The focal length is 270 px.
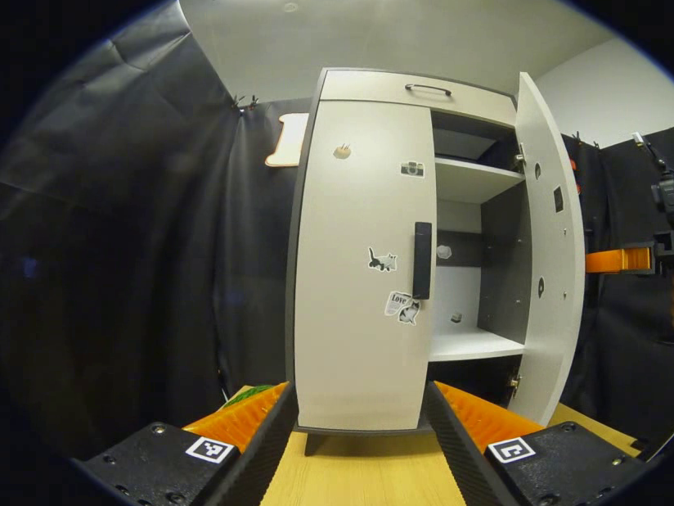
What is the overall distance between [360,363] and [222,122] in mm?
1033

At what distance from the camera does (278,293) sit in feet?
3.023

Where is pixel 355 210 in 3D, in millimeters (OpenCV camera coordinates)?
(31, -85, 455)

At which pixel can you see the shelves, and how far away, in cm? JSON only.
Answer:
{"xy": [474, 345], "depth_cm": 48.7}

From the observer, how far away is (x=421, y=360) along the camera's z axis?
426mm

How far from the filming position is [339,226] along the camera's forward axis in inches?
17.83

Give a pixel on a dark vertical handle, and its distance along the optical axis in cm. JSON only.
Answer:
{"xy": [421, 260], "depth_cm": 40.5}

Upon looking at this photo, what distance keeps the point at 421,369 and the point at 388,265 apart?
23.3 centimetres

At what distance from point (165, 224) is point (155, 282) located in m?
0.183

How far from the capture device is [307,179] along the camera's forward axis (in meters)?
0.468

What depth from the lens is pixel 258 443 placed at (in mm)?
72

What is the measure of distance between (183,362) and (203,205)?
1.977ft

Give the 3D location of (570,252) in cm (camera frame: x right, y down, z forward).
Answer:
(39.9, -1.1, 31.7)

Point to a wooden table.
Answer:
(363, 489)

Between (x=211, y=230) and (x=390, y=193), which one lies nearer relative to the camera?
(x=390, y=193)

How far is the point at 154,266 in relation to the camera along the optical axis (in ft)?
1.931

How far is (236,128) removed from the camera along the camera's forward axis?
0.970 meters

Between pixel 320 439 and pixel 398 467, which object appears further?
pixel 320 439

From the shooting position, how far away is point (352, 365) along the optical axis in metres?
0.431

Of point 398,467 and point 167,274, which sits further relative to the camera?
point 167,274
